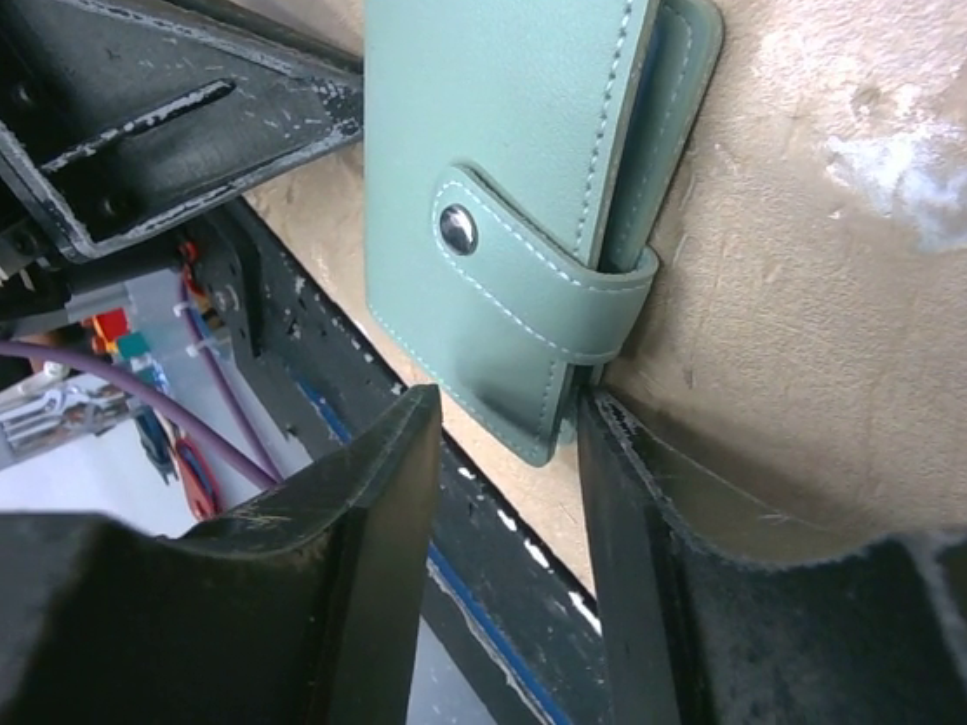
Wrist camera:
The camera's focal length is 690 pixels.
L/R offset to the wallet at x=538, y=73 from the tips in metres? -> right 0.006 m
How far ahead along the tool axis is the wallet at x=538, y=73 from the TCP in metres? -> around 0.015 m
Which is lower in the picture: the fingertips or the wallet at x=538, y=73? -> the fingertips
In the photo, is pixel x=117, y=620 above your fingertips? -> no
